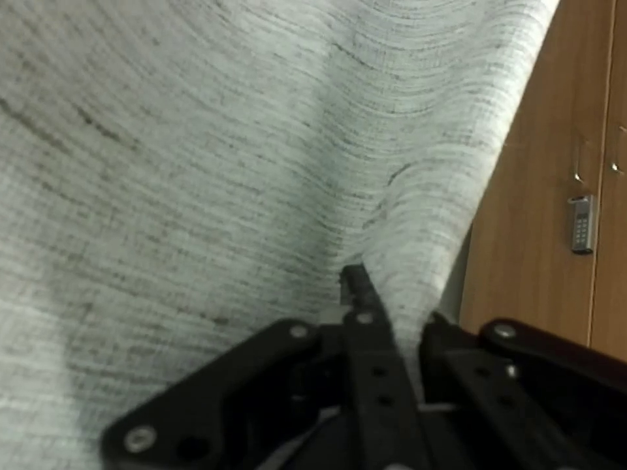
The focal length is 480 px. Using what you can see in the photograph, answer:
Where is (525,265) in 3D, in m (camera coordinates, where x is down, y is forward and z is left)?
(0.074, 1.205, -0.510)

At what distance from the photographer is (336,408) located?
0.125 m

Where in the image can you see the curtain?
(150, 164)

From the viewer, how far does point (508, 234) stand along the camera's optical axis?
4.175 ft

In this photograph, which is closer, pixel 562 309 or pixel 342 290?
pixel 342 290

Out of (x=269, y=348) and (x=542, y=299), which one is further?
(x=542, y=299)

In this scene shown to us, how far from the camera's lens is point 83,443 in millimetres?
115

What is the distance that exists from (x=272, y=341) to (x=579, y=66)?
136.6cm

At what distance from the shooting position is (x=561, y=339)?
4.68 inches

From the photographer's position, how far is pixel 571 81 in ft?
4.075

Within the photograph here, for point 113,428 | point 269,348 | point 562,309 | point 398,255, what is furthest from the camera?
point 562,309

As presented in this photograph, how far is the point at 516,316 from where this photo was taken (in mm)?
1187

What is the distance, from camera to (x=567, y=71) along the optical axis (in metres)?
1.261

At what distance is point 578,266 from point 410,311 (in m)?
1.105

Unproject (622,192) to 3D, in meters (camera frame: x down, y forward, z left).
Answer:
(-0.090, 1.060, -0.645)

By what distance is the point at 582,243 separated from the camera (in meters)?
1.098

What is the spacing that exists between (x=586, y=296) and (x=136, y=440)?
3.780 feet

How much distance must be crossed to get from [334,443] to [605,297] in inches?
43.69
